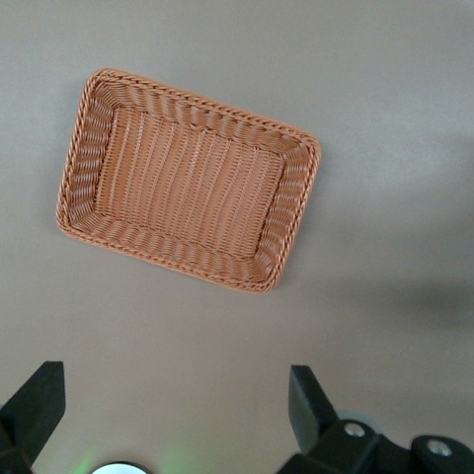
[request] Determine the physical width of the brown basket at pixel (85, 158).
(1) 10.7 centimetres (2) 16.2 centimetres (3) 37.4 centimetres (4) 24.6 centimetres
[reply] 4
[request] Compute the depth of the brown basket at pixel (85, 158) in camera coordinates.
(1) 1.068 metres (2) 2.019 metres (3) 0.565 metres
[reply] 3
